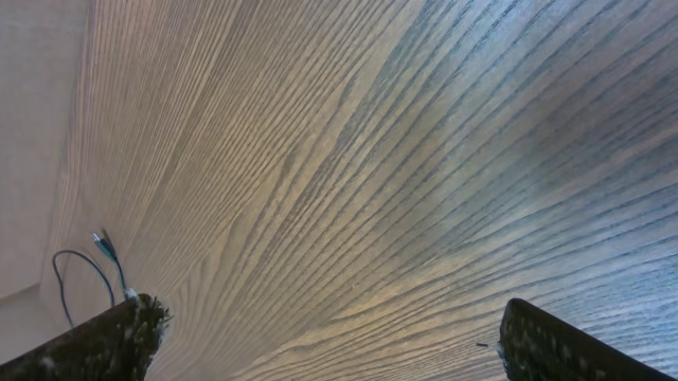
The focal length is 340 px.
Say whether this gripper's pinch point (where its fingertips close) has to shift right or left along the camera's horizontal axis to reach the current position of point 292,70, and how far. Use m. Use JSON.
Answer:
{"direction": "left", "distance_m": 0.029}

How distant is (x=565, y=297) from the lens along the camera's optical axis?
18.6 centimetres

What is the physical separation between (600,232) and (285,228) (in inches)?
8.12

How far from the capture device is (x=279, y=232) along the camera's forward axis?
0.944ft

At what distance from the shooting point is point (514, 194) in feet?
0.60

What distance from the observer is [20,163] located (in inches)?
17.37

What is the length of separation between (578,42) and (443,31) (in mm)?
60

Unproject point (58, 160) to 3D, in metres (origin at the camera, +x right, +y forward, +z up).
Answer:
(-0.388, 0.478, 0.040)

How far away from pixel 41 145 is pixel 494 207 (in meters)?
0.53

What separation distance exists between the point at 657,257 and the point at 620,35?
0.335 ft

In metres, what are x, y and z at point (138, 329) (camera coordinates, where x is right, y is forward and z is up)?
(-0.047, 0.081, -0.034)

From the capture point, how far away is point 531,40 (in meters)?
0.16

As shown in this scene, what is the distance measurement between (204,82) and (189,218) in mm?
146

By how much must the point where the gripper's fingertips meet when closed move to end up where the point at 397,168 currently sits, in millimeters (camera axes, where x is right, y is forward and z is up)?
(38, 119, 47)

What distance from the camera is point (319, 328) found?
300mm

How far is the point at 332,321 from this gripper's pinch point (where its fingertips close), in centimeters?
20.8

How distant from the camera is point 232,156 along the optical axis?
0.948 ft

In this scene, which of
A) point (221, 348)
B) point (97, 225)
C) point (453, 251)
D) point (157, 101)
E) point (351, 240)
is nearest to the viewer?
point (453, 251)

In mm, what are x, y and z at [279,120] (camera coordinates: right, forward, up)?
(-41, 251, 50)

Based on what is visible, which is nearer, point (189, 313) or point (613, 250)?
point (613, 250)

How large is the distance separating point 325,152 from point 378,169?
4.1cm

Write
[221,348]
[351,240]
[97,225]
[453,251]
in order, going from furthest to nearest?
[97,225]
[221,348]
[351,240]
[453,251]

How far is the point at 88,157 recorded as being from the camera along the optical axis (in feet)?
1.42

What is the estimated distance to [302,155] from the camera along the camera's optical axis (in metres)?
0.25

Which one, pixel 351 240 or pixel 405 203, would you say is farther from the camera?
pixel 351 240

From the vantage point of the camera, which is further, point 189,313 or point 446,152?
point 189,313

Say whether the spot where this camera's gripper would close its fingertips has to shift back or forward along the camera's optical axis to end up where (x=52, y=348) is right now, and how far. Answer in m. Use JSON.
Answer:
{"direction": "back", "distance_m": 0.031}
